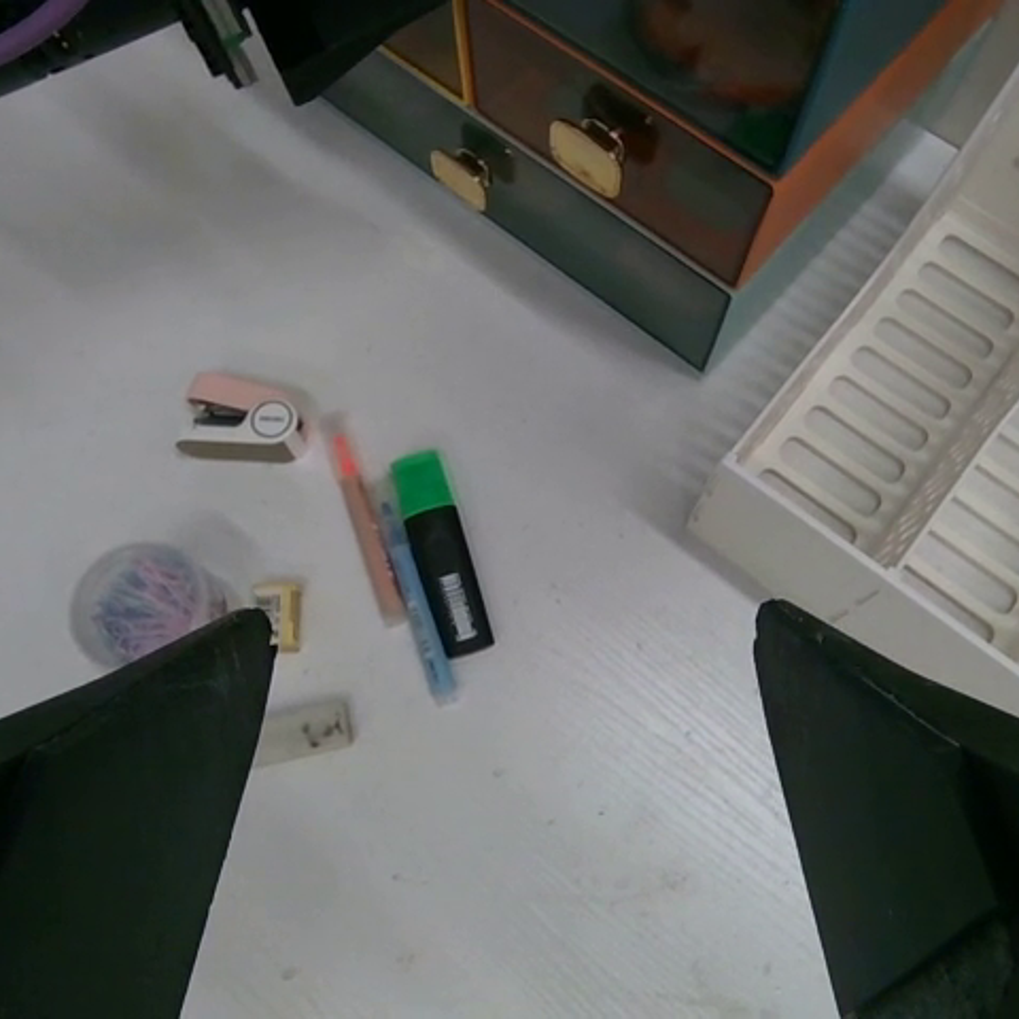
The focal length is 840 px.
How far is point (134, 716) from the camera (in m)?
0.100
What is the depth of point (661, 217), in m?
0.374
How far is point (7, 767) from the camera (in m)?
0.079
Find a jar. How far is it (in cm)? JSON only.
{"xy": [145, 599], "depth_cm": 37.5}
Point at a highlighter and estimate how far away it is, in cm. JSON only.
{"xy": [436, 550], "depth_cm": 41.2}
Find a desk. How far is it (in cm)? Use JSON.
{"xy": [707, 850], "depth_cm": 38.0}
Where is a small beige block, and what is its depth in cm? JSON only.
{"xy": [308, 731], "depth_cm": 38.7}
